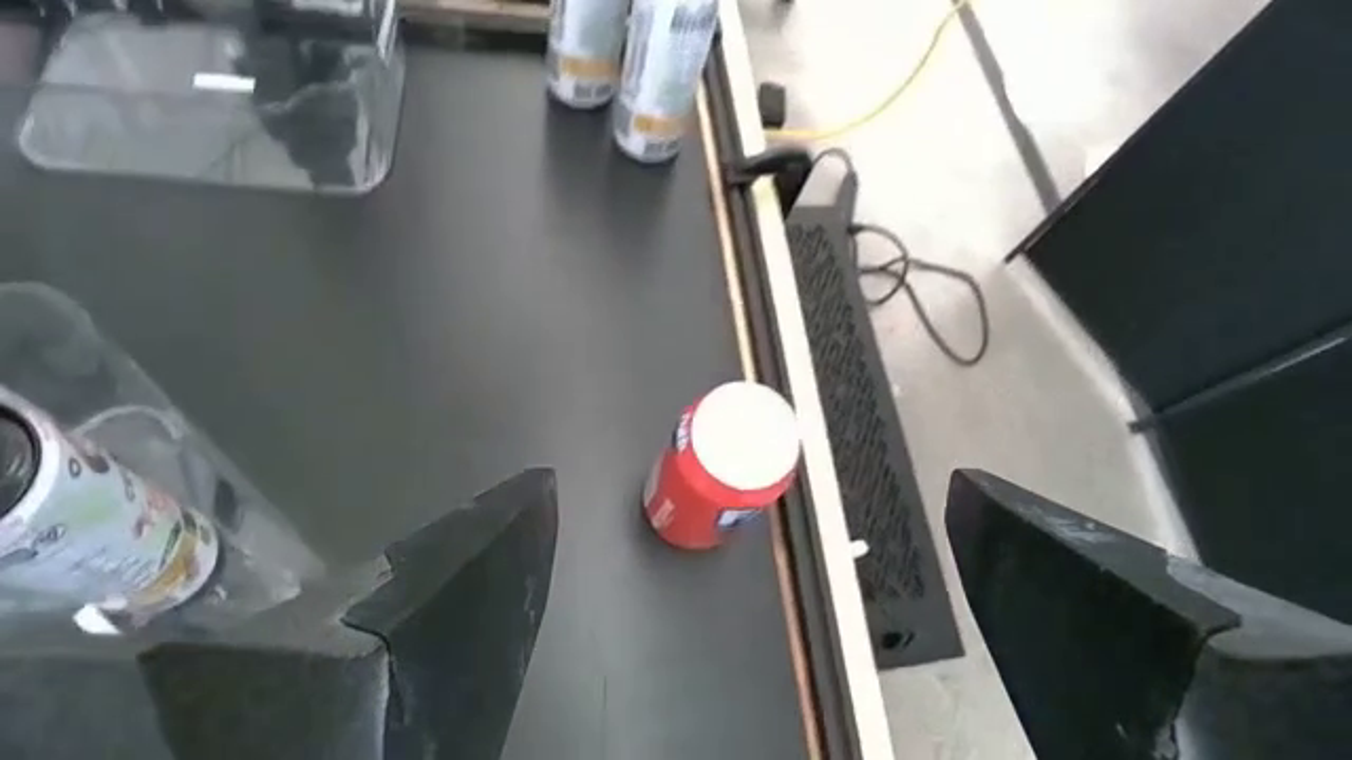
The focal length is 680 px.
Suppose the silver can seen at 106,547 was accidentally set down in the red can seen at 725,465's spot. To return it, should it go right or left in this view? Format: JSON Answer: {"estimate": "left"}
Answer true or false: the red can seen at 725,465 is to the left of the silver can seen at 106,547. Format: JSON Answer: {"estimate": "false"}
